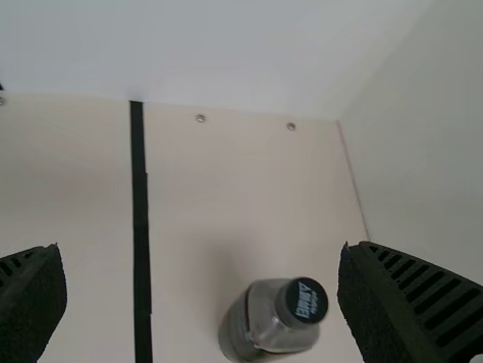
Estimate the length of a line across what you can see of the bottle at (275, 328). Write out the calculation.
Real span ≈ 6.5 cm
Endpoints: (263, 280), (282, 355)
Apparent span = √((282 - 263)² + (355 - 280)²) = 77 px
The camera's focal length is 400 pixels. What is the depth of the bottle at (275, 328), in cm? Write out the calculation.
Depth = focal length · real span / apparent span = 400 · 6.5 / 77 = 33.8 cm
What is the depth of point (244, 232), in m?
0.51
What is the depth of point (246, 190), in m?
0.54
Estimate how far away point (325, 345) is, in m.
0.48
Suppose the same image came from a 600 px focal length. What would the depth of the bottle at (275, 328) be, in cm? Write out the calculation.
Depth = focal length · real span / apparent span = 600 · 6.5 / 77 = 50.6 cm
